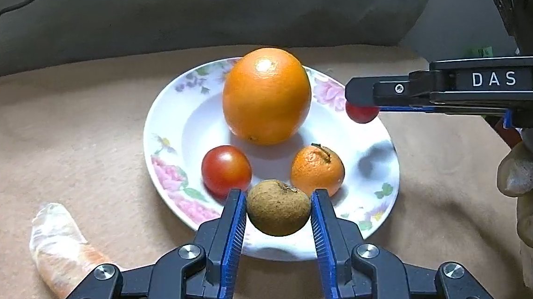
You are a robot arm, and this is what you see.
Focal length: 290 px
Suppose the brown-green round fruit at x=278, y=208 were placed in the small mandarin at x=318, y=169's spot. Would it appear larger in the camera image than it does now?
Answer:
no
Tallying items from right to left across the image, does the small mandarin at x=318, y=169 get tallied before the red tomato at x=226, y=171?
Answer:
yes
